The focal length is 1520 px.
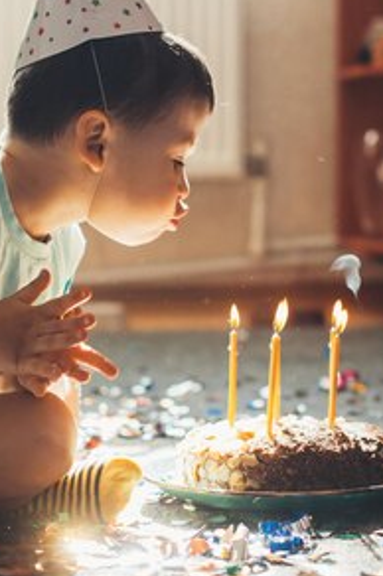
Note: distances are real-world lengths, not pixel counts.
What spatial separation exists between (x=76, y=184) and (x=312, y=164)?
1882 mm

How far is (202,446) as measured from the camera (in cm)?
126

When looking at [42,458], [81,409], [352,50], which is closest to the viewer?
[42,458]

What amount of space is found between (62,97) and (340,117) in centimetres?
175

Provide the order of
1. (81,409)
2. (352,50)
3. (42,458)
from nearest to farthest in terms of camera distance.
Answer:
(42,458), (81,409), (352,50)

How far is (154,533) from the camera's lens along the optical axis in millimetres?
1205

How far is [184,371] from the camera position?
2.14 m

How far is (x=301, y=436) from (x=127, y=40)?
0.35m

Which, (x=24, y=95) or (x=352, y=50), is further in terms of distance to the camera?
(x=352, y=50)

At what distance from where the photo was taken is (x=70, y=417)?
1.21m

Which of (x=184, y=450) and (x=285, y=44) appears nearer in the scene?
(x=184, y=450)

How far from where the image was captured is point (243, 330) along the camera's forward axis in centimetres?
262

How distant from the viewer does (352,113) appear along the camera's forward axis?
116 inches

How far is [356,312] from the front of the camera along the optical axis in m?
2.96

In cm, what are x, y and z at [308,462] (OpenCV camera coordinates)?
(9, 14, 123)

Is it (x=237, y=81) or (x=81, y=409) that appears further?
(x=237, y=81)

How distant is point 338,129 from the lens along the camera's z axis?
9.63 feet

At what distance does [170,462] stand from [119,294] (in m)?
1.66

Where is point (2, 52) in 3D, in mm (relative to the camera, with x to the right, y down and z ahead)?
(-368, -460, 2953)

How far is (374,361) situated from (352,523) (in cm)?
102

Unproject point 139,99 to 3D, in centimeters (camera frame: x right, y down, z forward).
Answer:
(-4, -15, 123)

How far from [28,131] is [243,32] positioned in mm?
1853

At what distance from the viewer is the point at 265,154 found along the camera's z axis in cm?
308
